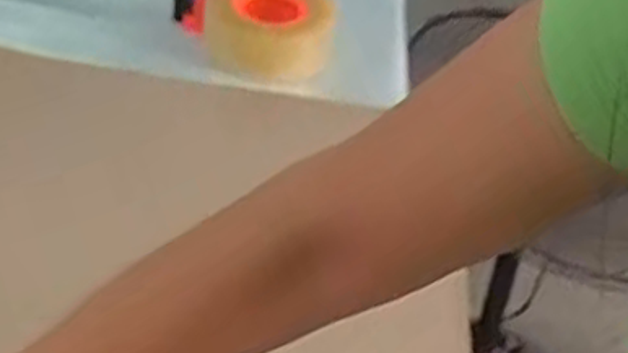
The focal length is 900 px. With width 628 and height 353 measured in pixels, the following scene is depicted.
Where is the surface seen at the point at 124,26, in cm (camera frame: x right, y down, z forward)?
(-21.6, -17.1, 101.7)

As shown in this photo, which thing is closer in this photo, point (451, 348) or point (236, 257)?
point (236, 257)

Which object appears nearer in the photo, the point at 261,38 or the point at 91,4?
the point at 261,38

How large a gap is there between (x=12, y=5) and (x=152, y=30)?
0.21 meters

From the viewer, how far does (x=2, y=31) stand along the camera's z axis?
894 millimetres

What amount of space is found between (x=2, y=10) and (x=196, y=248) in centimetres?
59.8

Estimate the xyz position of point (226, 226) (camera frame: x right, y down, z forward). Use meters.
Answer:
(-0.037, 0.022, 0.386)

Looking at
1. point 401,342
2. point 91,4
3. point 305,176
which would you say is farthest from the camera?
point 91,4

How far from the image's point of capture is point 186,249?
39.6 cm

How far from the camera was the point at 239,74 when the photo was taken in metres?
0.86

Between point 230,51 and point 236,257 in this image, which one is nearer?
point 236,257

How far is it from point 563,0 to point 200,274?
190 millimetres

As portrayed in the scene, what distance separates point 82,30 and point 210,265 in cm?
63.6

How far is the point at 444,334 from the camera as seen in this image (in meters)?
0.57

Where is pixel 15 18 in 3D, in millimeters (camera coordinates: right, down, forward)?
(-301, -159, 895)

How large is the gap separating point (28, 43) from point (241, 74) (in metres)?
0.23

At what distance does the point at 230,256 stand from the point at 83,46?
0.65m

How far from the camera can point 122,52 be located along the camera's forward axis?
104.1cm

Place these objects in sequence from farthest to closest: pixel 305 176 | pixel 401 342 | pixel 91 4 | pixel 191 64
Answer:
pixel 91 4, pixel 191 64, pixel 401 342, pixel 305 176

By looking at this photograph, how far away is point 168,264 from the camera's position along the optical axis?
39.8 cm

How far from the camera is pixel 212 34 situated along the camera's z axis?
847 mm

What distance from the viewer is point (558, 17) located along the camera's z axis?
0.29 metres

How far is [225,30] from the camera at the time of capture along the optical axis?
847 millimetres
